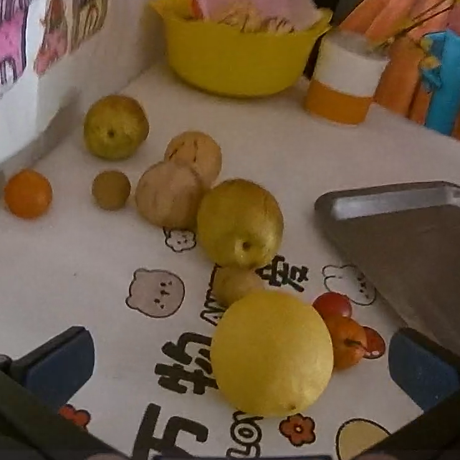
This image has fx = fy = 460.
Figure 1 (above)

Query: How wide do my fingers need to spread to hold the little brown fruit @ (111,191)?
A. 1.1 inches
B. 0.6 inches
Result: A.
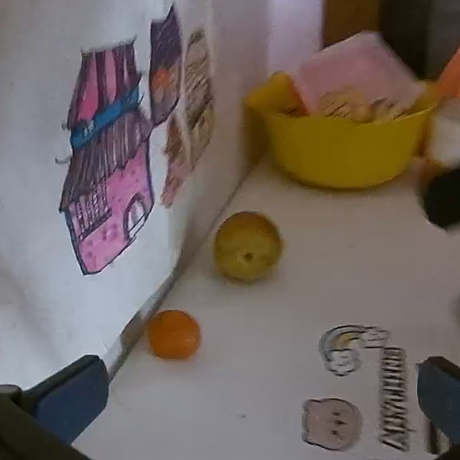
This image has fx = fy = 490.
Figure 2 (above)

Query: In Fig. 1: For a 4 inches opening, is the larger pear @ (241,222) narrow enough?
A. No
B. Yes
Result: B.
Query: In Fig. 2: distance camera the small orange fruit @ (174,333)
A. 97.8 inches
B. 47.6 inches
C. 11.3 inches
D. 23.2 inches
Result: C.
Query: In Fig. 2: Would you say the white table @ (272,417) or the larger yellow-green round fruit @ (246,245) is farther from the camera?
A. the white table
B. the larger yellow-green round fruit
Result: B.
